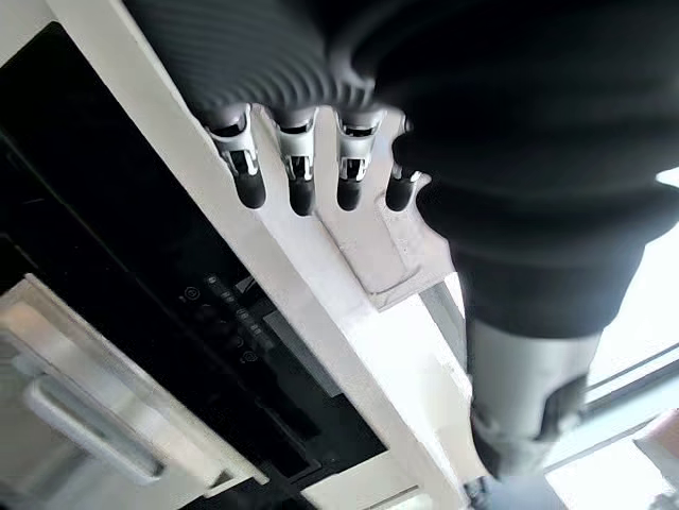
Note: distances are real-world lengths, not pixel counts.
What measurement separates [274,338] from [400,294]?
62.6 cm

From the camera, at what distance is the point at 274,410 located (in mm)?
403

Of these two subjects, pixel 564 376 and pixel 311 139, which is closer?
pixel 564 376

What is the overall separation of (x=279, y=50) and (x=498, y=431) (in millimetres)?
99

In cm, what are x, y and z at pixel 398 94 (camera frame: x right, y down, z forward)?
(1.1, -3.3, 6.2)

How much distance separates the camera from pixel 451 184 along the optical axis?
6.2 cm

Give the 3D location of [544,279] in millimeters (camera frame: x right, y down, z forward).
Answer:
(38, 1, 62)

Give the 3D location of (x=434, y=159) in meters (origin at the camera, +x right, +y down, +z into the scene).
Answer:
(0.017, -0.021, 0.062)

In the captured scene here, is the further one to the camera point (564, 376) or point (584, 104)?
point (564, 376)

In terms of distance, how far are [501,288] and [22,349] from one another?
407mm

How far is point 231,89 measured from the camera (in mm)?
79

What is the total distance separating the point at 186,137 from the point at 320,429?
0.356 metres

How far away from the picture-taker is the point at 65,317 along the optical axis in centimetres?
30.3

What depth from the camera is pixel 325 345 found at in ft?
1.219

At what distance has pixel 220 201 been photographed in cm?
31.0

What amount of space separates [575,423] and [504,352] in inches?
1.17

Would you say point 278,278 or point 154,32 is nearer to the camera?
point 154,32

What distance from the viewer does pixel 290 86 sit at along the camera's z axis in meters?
0.075

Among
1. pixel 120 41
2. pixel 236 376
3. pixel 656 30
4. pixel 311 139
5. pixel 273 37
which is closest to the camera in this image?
pixel 656 30

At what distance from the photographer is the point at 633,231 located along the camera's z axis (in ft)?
0.183

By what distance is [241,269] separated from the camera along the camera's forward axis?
1.114ft

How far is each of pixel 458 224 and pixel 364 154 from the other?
104 mm

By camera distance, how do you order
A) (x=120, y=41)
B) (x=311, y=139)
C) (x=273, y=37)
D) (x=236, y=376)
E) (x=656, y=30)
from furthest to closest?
(x=236, y=376) → (x=120, y=41) → (x=311, y=139) → (x=273, y=37) → (x=656, y=30)
